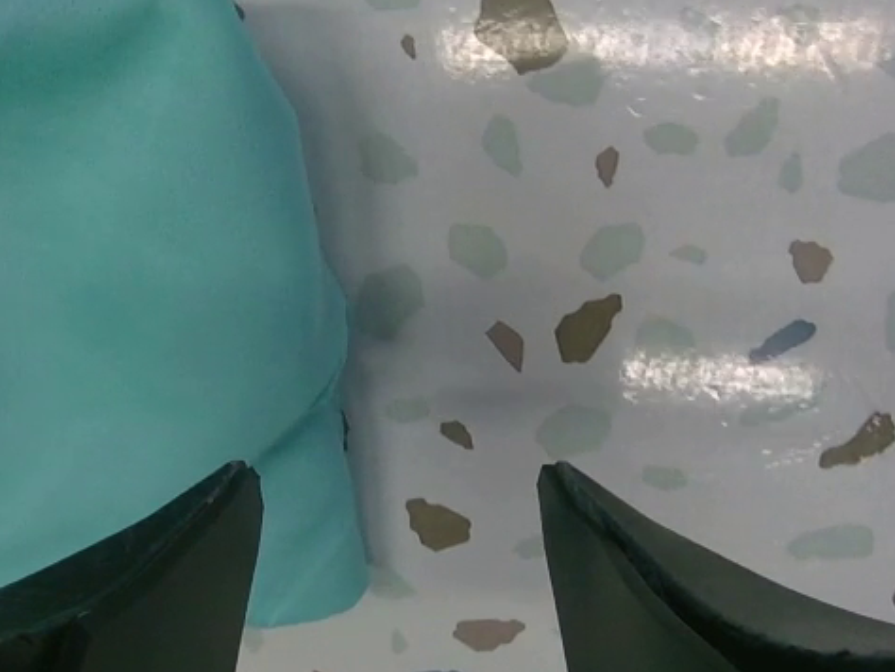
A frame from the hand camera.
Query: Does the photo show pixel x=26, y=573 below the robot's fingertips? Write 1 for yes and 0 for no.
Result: 1
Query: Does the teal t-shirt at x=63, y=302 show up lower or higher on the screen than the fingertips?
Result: higher
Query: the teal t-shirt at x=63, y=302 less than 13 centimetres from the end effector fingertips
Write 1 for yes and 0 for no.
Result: 1
